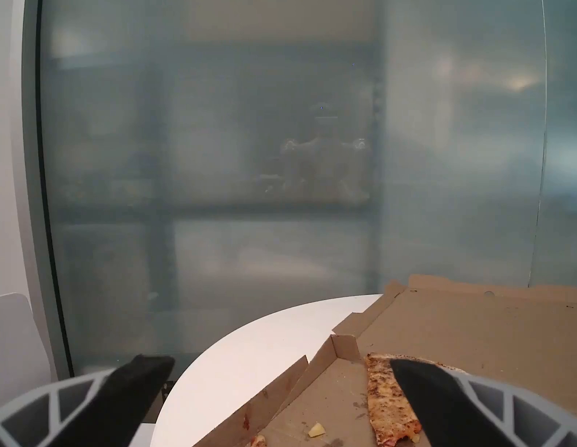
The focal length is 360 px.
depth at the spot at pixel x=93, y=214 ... 92 centimetres
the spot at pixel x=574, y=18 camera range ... 89 centimetres
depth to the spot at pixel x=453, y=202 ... 94 centimetres
